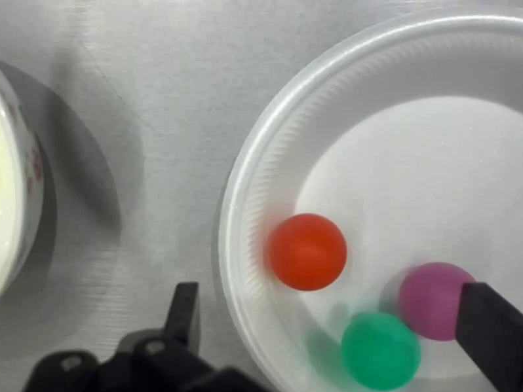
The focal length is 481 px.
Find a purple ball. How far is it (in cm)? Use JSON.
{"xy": [432, 301], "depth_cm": 22.9}
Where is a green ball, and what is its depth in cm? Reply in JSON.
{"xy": [381, 352], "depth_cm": 23.3}
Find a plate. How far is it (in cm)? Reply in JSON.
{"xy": [448, 150], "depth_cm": 24.9}
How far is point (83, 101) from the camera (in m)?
0.27
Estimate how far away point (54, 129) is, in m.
0.27
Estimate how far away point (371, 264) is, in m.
0.27
